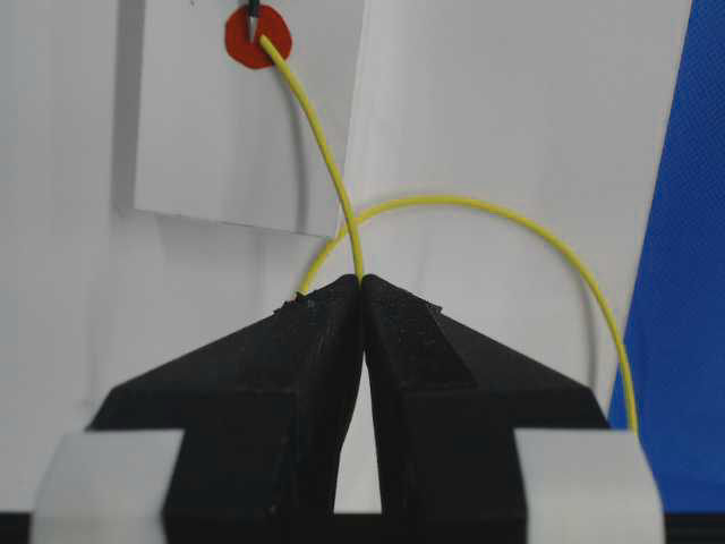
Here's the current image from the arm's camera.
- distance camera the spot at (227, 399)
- It's roughly 7.4 cm from the lens.
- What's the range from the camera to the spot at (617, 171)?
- About 21.1 cm.
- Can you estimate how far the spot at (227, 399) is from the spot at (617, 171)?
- Straight line: 17.0 cm.
